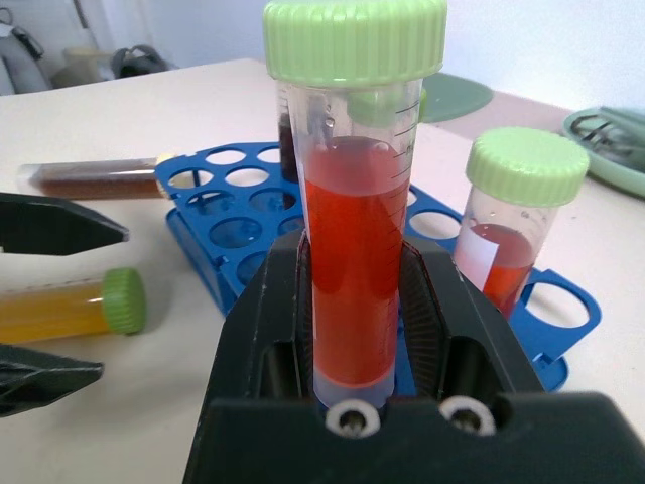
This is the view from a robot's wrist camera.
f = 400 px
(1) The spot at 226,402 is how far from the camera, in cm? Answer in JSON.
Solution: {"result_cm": 6.0}
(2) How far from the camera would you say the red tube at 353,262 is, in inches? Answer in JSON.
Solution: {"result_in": 3.7}
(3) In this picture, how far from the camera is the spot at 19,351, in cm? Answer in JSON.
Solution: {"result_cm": 11.9}
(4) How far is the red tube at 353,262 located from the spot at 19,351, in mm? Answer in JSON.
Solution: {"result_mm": 106}
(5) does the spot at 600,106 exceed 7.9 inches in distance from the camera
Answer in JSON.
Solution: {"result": true}
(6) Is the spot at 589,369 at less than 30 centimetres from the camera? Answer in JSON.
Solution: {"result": true}
